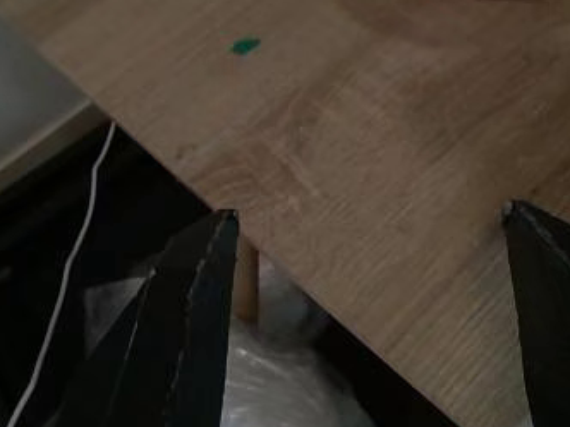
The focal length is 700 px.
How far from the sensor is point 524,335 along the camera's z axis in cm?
10.0

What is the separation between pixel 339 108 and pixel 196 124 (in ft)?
0.216

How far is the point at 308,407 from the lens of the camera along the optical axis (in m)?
0.716

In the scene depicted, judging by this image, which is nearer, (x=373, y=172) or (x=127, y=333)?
(x=127, y=333)

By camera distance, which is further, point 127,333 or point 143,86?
point 143,86

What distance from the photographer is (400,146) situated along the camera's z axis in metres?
0.279

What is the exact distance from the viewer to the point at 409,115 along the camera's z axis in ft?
0.943

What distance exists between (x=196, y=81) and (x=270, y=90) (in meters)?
0.041

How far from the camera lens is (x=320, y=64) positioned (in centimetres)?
32.1

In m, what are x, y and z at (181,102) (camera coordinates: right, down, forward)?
(-0.049, -0.053, 0.329)

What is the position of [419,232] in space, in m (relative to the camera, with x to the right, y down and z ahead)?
(0.049, 0.006, 0.253)

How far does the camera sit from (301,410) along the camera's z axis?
2.334ft

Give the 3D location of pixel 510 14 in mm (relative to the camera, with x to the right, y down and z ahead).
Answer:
(104, -92, 311)

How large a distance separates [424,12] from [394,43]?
0.084 feet

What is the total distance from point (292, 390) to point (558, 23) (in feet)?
1.682

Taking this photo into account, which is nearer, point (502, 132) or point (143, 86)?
point (502, 132)

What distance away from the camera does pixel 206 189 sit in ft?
0.960

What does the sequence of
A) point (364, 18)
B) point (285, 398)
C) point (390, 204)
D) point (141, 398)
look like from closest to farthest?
point (141, 398) < point (390, 204) < point (364, 18) < point (285, 398)

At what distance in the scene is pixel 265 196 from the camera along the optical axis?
282mm

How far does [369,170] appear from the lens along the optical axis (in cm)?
27.6

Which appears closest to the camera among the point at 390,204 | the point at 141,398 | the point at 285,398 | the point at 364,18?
the point at 141,398

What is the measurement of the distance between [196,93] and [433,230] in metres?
0.139

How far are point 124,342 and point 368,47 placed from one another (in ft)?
0.868
